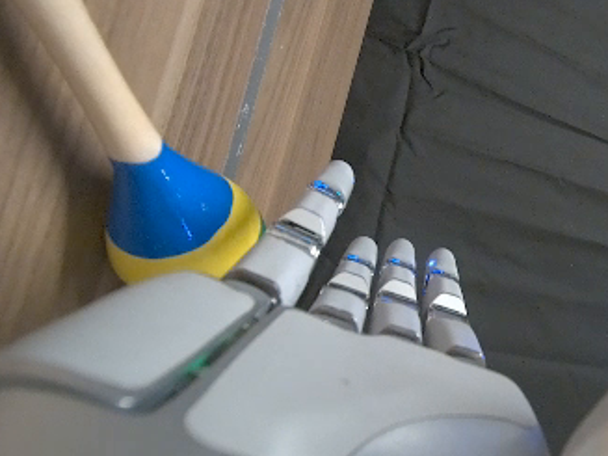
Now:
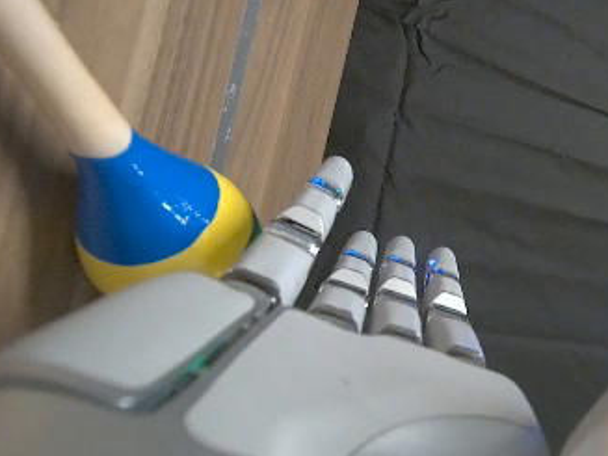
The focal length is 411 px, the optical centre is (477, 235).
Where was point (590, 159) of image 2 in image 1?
[585, 182]
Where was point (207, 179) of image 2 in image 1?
[222, 186]
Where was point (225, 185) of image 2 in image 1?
[238, 192]
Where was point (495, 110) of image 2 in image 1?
[493, 134]
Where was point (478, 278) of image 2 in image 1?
[476, 295]
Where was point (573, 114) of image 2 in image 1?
[569, 139]
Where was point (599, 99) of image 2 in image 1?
[594, 125]
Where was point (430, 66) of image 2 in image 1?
[432, 91]
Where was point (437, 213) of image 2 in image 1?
[436, 231]
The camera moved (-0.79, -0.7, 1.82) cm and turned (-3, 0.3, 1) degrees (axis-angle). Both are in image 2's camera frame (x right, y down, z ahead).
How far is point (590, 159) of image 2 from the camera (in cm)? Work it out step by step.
Match in image 1: (585, 182)
Lens distortion: small
With the camera's turn undone = (585, 182) rotated by (3, -0.3, -1) degrees = (582, 158)
Shift in x = 582 − 590 = -8 px, too small to triangulate
Depth ≈ 70.2 cm
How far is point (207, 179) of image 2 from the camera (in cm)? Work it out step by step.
Match in image 1: (222, 186)
Lens distortion: small
With the camera's turn undone = (222, 186) rotated by (3, -0.3, -1) degrees = (216, 168)
Shift in y = 168 − 179 = -11 px
Pixels from centre = 168 − 235 = -67 px
Depth = (focal length × move down − pixels from centre × move ahead) / shift = (411 × (-0.7) − (-67) × 1.82) / (-11) = (-287.7 − (-121.94)) / (-11) = -165.76 / (-11) = 15.1 cm
